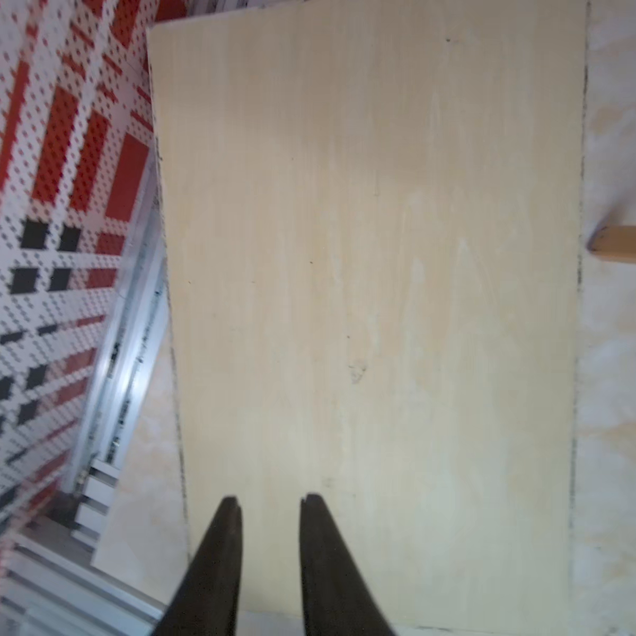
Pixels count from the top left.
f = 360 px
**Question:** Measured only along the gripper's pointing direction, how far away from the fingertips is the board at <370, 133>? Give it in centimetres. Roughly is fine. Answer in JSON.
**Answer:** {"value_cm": 22}

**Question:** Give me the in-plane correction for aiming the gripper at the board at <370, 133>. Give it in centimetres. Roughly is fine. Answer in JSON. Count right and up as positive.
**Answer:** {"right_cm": 7, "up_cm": 8}

